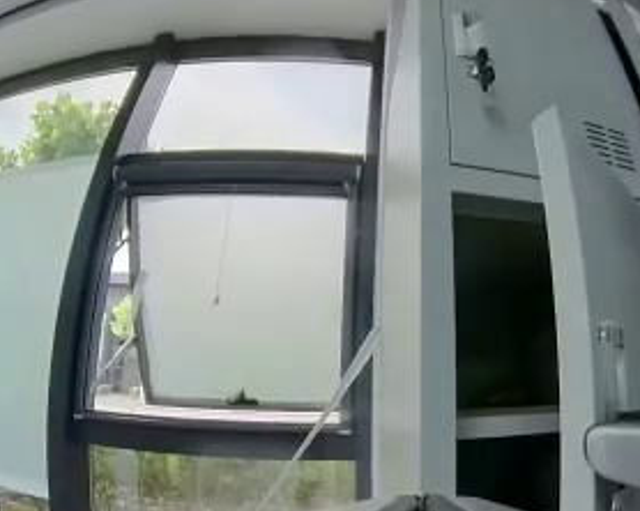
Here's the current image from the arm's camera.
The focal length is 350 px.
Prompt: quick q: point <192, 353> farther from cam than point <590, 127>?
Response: yes

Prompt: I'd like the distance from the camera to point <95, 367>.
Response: approximately 1.09 m

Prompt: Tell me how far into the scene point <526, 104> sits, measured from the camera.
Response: approximately 0.35 m

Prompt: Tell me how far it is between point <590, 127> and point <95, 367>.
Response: approximately 1.41 m

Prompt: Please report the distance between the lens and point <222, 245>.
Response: approximately 1.28 m

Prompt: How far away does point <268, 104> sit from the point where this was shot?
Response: approximately 1.44 m

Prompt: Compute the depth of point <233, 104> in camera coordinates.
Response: approximately 1.46 m

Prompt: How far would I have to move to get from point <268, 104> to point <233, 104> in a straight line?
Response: approximately 0.15 m

